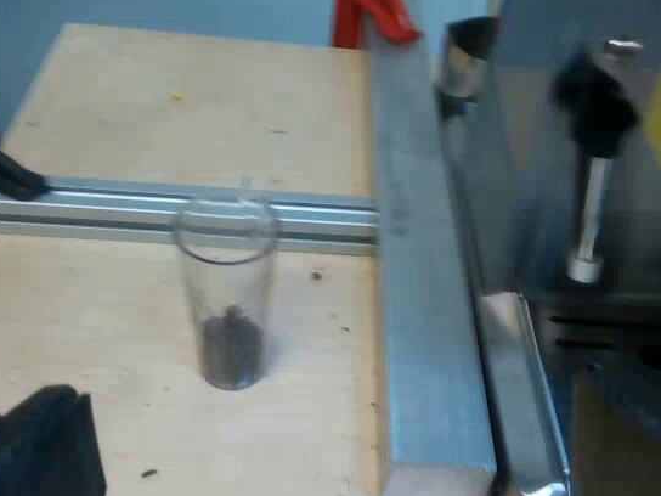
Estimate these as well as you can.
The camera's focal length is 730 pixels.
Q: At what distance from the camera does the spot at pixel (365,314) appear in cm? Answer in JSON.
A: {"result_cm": 47.1}
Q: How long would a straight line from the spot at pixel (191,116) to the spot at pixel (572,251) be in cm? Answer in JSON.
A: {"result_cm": 33.9}
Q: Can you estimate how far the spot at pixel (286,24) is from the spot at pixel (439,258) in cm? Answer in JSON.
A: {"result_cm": 83.2}
